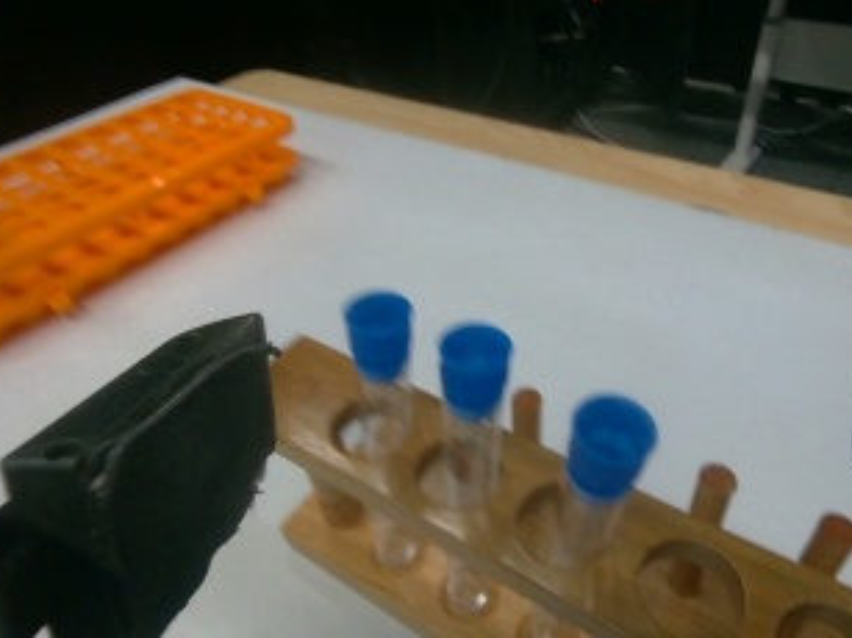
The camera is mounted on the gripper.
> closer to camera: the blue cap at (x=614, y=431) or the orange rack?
The blue cap is the nearer one.
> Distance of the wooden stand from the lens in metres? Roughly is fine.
0.14 metres from the camera.
